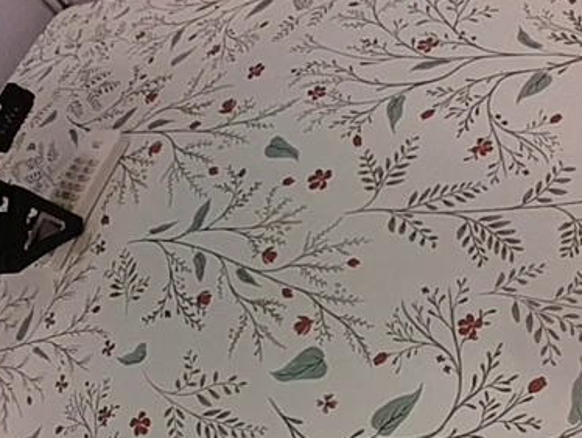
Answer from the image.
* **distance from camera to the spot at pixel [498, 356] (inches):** 9.7
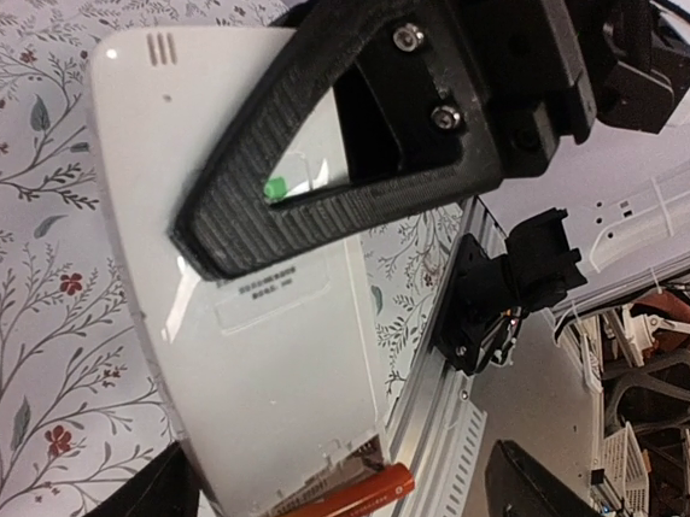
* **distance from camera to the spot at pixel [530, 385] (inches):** 20.4
